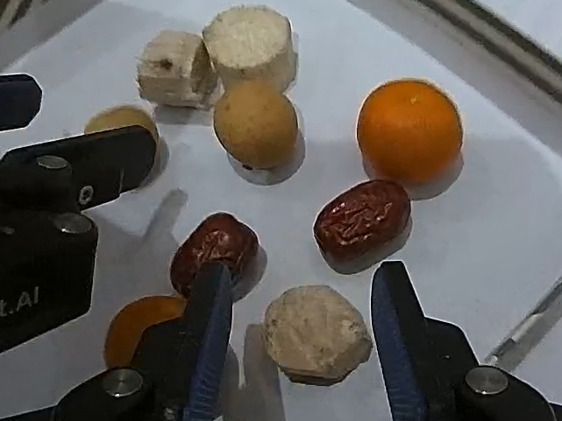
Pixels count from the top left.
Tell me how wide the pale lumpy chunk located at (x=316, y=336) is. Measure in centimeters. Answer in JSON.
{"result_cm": 2.5}

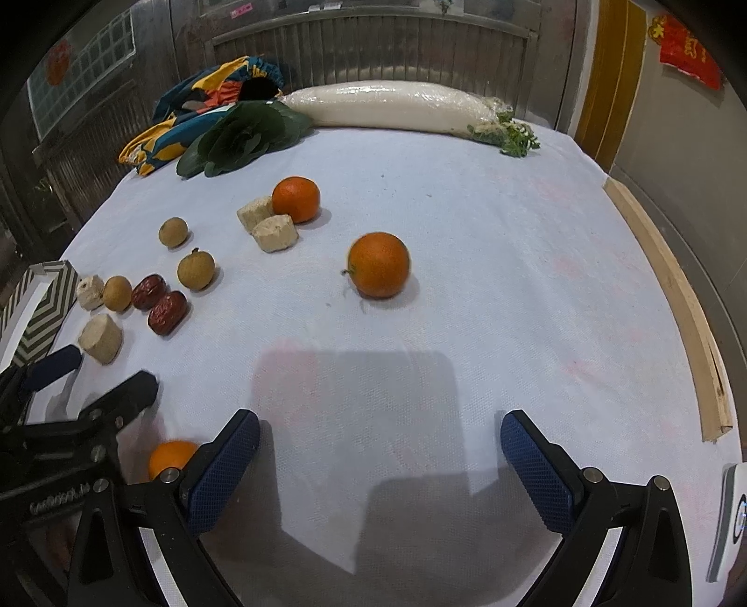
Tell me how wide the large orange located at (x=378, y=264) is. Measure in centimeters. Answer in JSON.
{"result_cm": 3.0}

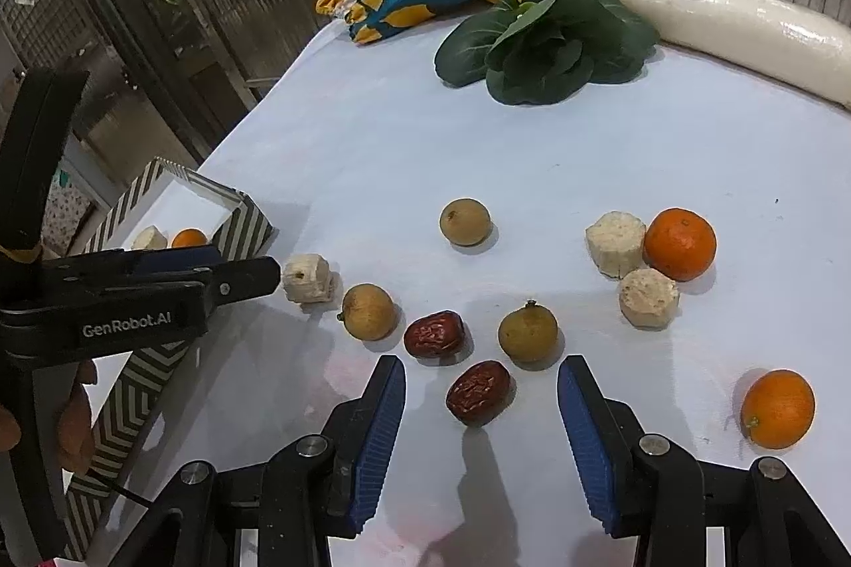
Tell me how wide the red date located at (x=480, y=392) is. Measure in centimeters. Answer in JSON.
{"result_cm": 2.9}

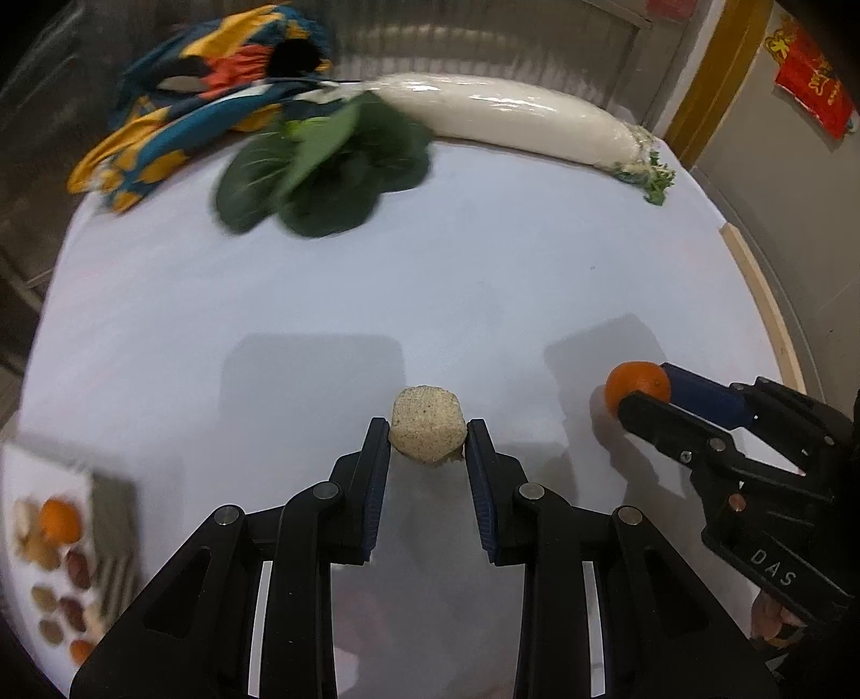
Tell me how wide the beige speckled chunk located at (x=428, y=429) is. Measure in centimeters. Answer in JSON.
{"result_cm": 2.7}

